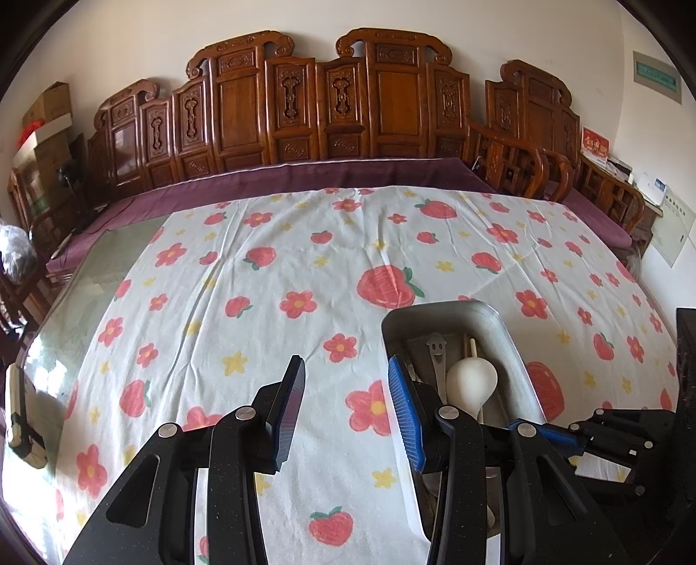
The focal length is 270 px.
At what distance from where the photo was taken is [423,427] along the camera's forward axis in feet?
0.25

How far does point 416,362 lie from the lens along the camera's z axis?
257mm

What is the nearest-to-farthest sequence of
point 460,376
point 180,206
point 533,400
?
point 533,400
point 460,376
point 180,206

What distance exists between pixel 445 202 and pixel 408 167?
0.52 meters

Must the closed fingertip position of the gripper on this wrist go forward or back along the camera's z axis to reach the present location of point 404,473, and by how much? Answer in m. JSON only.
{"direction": "forward", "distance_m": 0.052}

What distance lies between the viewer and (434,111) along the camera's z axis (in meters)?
0.94

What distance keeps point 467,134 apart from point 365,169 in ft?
1.81

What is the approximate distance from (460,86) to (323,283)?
1.21m

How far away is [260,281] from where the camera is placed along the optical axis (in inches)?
13.67

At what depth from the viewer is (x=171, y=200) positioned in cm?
86.2

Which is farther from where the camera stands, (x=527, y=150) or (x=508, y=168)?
(x=508, y=168)

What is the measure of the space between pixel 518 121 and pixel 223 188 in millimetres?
1411

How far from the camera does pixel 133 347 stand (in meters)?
0.27

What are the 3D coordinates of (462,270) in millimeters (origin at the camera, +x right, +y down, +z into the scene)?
(165, -37, 359)

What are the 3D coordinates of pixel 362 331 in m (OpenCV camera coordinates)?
(0.016, 0.039, 0.290)

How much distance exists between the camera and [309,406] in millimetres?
230

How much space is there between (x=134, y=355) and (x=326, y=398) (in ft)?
0.84

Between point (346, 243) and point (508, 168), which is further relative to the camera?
point (508, 168)

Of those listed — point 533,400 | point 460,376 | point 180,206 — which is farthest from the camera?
point 180,206

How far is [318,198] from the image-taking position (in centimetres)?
51.5

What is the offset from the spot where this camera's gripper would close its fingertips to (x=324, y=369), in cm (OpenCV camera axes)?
(-2.3, 3.8, 12.7)

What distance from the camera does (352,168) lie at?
935mm

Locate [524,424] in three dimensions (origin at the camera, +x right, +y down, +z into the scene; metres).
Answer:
(0.058, 0.042, 0.066)

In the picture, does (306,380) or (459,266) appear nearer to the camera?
(306,380)

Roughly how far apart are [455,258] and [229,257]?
1.141ft

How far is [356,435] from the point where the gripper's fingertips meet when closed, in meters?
0.12

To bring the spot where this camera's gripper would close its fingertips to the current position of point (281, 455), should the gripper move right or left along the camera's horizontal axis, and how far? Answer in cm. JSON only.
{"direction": "left", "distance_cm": 2.1}
